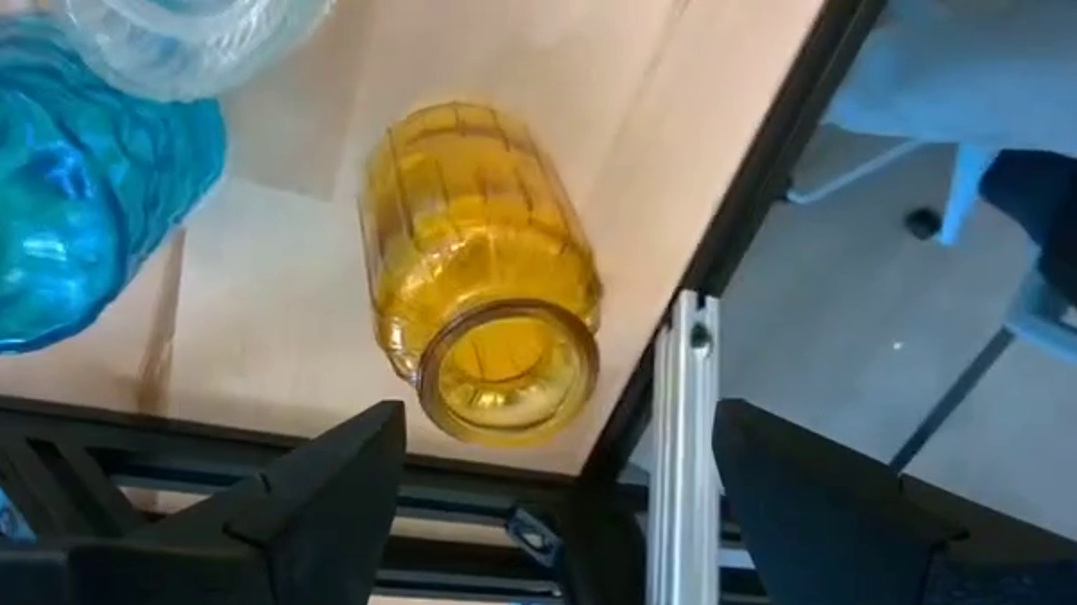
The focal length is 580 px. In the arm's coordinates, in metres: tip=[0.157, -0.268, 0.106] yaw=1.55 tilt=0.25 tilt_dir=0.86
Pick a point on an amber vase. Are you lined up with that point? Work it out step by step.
Amber vase: at (477, 269)
Spot straight below the gripper: (552, 391)
Gap right in the image ≈ -0.012 m
Gap up in the image ≈ 0.024 m
Image right, in the arm's axes = (cos(yaw), sin(yaw)) = (cos(1.55), sin(1.55)) = (0.021, 1.000)
Image up, in the arm's axes = (-sin(yaw), cos(yaw)) = (-1.000, 0.021)
Move = gap right * image right + gap up * image up = -0.012 * (0.021, 1.000) + 0.024 * (-1.000, 0.021) = (-0.024, -0.011) m
Goal = tip + move = (0.157, -0.268) + (-0.024, -0.011) = (0.133, -0.279) m
Length of the move = sqrt((-0.024)^2 + (-0.011)^2) = 0.026 m
Lined up (within 0.02 m)? 0.026 >= 0.02, so no
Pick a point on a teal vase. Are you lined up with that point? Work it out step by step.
Teal vase: at (36, 199)
Spot straight below the gripper: (552, 391)
Gap right in the image ≈ -0.092 m
Gap up in the image ≈ 0.041 m
Image right, in the arm's axes = (cos(yaw), sin(yaw)) = (cos(1.55), sin(1.55)) = (0.021, 1.000)
Image up, in the arm's axes = (-sin(yaw), cos(yaw)) = (-1.000, 0.021)
Move = gap right * image right + gap up * image up = -0.092 * (0.021, 1.000) + 0.041 * (-1.000, 0.021) = (-0.043, -0.091) m
Goal = tip + move = (0.157, -0.268) + (-0.043, -0.091) = (0.114, -0.359) m
Length of the move = sqrt((-0.043)^2 + (-0.091)^2) = 0.101 m
Lined up (within 0.02 m)? 0.101 >= 0.02, so no
